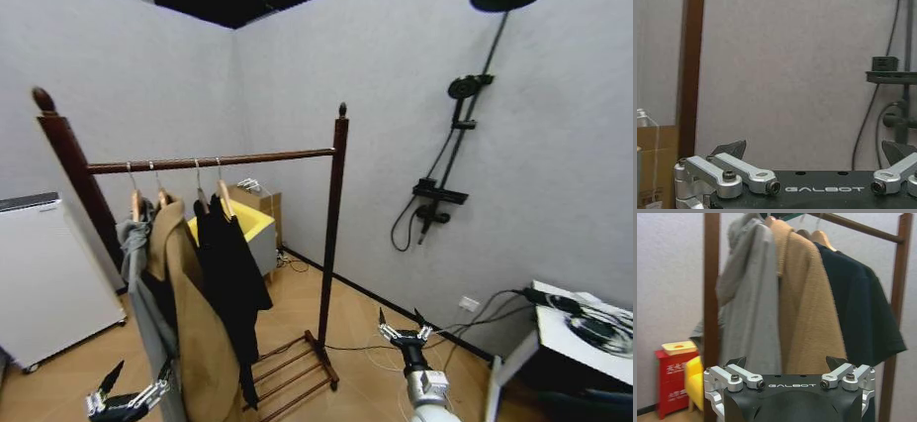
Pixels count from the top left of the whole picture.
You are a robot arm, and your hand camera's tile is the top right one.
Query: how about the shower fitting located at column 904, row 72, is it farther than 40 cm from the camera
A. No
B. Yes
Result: B
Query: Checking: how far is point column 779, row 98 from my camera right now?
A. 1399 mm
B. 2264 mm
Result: A
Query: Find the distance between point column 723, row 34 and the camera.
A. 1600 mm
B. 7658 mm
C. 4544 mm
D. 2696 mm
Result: A
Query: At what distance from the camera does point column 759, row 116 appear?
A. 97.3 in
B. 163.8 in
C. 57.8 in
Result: C
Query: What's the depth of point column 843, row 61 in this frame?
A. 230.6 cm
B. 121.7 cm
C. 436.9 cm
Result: B
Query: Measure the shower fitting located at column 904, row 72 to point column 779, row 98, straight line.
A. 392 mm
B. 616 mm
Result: B
